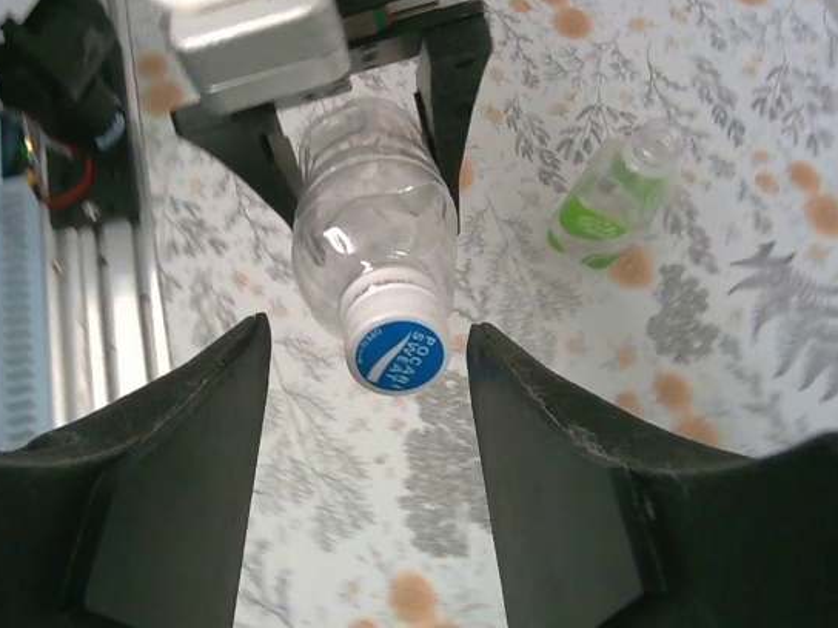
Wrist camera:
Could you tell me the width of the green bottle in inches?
~2.2 in.
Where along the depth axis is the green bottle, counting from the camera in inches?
~16.1 in.
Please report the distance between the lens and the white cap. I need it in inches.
~6.4 in.
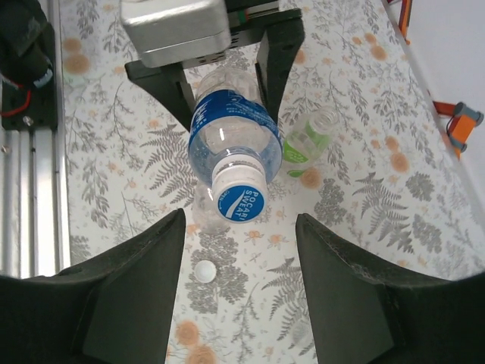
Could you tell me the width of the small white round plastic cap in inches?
~1.2 in.
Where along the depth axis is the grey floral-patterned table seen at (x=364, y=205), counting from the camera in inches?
~20.6 in.
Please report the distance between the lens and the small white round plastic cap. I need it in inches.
~16.5 in.
